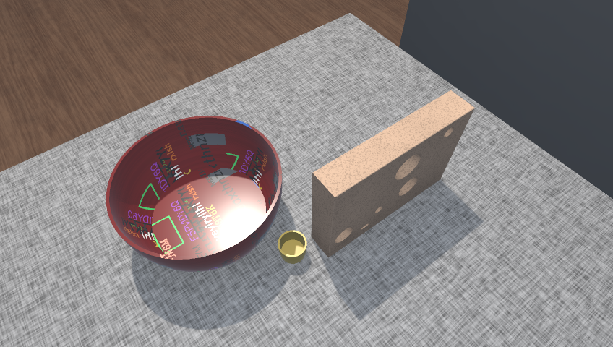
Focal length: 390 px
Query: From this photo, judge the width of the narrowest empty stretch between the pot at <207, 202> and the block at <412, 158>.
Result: Approximately 33 mm.
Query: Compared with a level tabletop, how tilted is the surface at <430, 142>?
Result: Approximately 90°.
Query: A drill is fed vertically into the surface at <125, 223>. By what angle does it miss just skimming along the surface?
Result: Approximately 11°.
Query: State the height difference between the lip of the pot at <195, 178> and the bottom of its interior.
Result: Approximately 69 mm.
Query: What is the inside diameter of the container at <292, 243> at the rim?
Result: Approximately 26 mm.
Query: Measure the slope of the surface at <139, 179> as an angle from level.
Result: Approximately 75°.
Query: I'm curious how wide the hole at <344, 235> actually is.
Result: Approximately 23 mm.
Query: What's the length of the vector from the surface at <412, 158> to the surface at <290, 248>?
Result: Approximately 158 mm.
